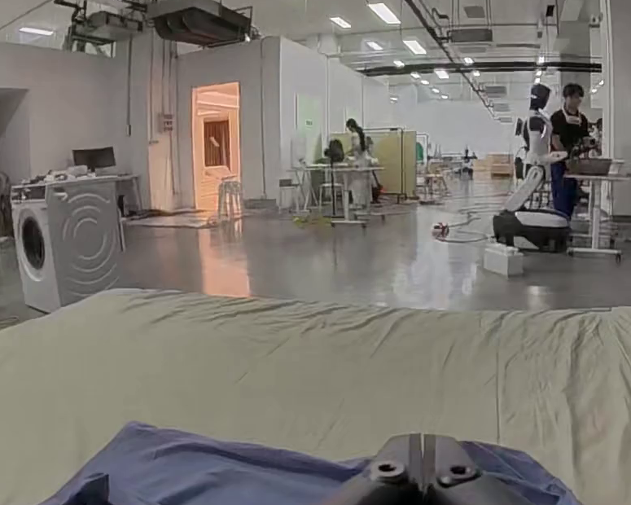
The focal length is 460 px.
depth reading for the spot at pixel 109,426 (feet)	2.3
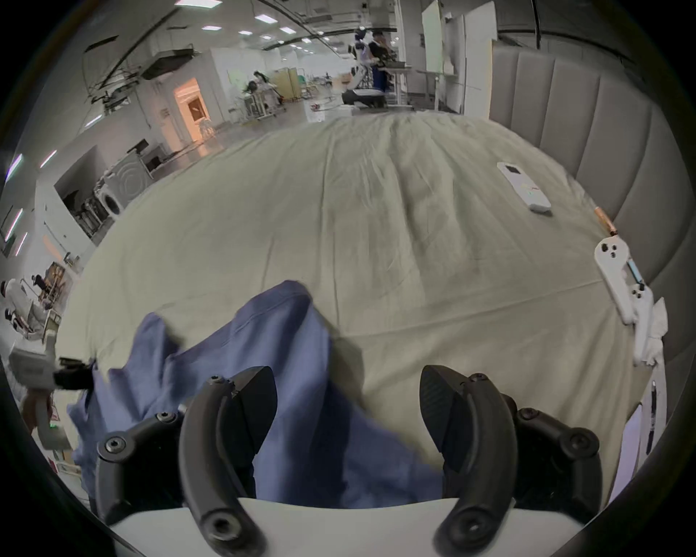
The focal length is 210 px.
depth reading for the spot at pixel 237,407 (feet)	0.2
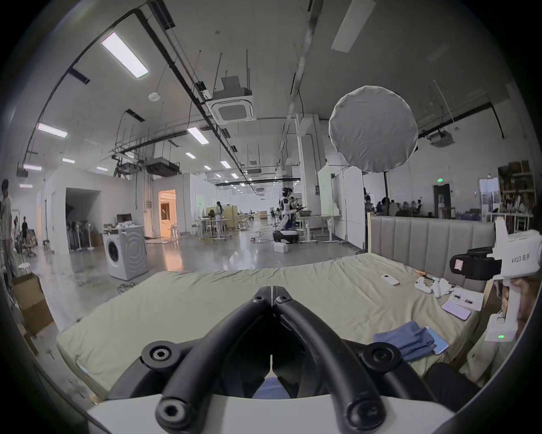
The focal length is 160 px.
depth reading for the spot at pixel 181,252 (feet)	13.0
